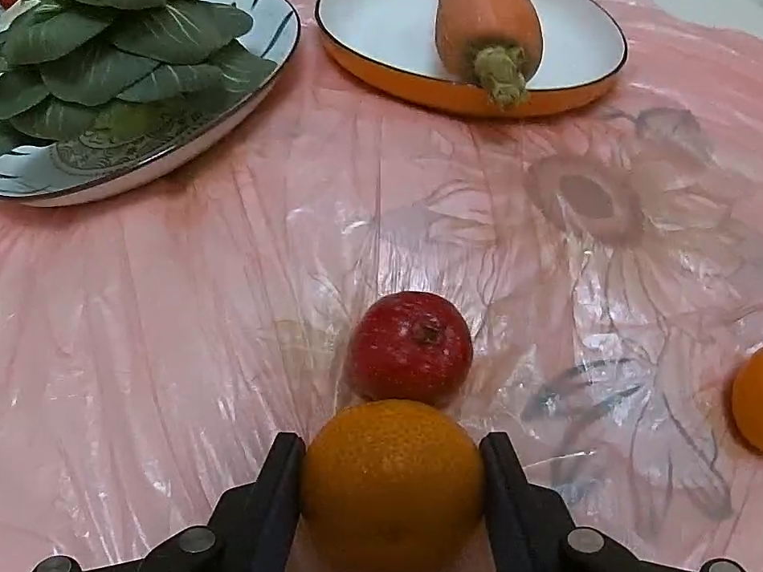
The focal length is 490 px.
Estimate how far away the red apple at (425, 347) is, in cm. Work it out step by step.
Actual size ≈ 3.2 cm
Opposite edges: (349, 342), (472, 351)
Size in pixels = √((472 - 349)² + (351 - 342)²) = 123 px
Depth = focal length · actual size / size in pixels = 490 · 3.2 / 123 = 12.7 cm
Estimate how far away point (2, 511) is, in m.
0.109
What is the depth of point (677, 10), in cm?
27.6
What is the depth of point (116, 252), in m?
0.166
